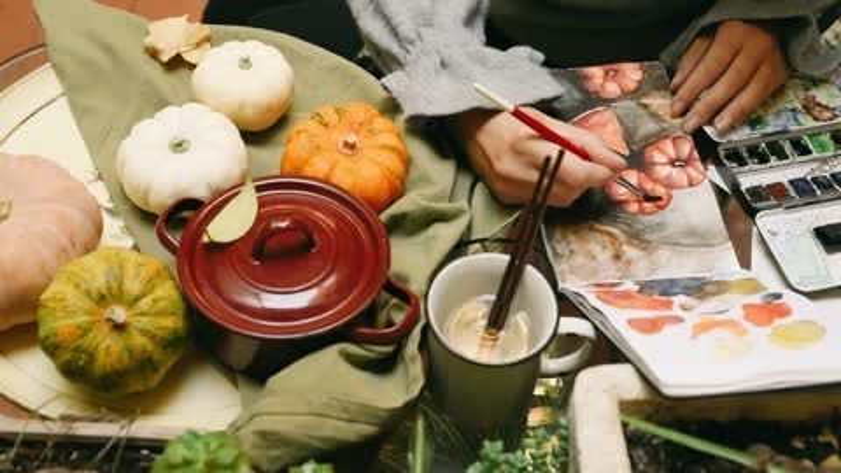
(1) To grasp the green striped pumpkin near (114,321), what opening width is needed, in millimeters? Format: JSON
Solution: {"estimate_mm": 101}
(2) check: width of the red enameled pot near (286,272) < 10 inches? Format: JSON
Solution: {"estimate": true}
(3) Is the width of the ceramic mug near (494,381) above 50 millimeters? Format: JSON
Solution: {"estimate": true}
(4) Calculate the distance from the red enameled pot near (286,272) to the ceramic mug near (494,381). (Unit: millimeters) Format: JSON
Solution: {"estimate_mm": 157}
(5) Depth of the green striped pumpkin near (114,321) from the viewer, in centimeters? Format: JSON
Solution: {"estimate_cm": 91.2}
